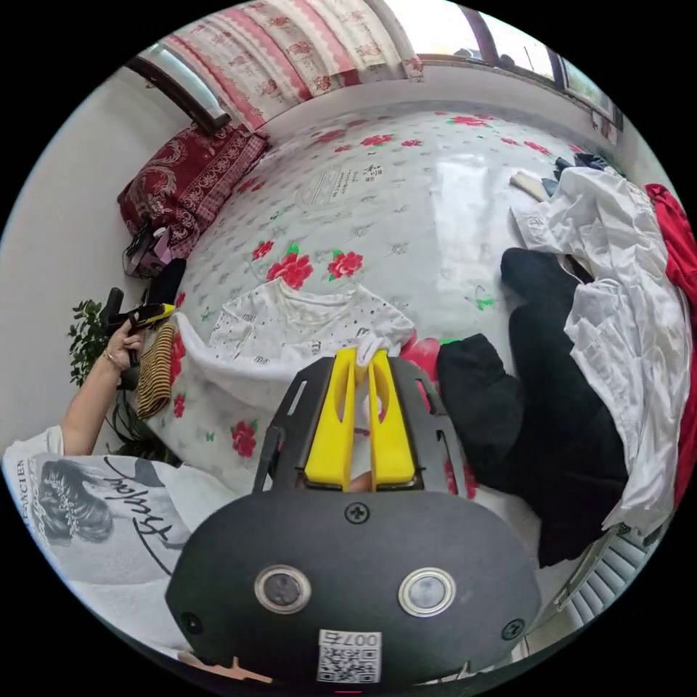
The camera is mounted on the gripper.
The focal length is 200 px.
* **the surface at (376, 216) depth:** 41 centimetres.
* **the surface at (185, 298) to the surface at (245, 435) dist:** 62 centimetres.
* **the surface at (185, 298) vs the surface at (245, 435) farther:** The surface at (185, 298).
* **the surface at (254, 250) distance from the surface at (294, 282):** 24 centimetres.
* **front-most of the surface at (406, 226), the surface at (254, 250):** The surface at (406, 226).
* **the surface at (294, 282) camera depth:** 43 centimetres.
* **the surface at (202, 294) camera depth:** 57 centimetres.
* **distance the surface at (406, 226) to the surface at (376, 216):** 8 centimetres.
